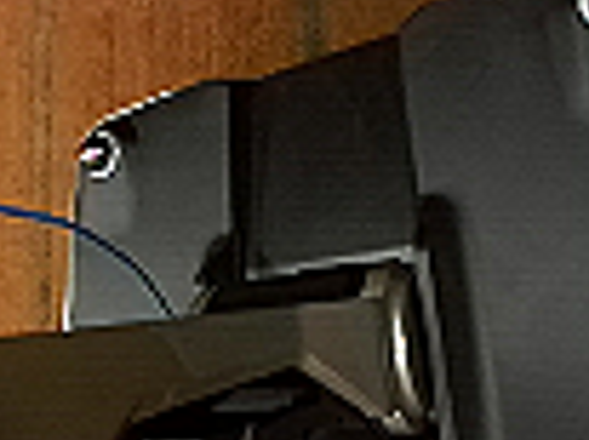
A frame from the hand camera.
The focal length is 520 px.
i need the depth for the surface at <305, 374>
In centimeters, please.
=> About 28.6 cm.
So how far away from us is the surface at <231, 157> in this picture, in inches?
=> About 21.2 in.
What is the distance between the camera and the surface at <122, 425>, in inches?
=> About 6.3 in.
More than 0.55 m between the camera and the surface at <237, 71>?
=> Yep.
